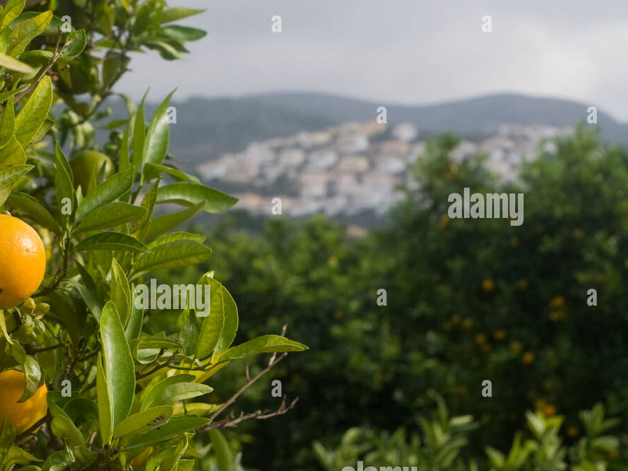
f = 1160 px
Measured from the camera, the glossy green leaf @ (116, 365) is 78.4 centimetres away.
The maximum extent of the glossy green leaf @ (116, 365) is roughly 8.1 centimetres.
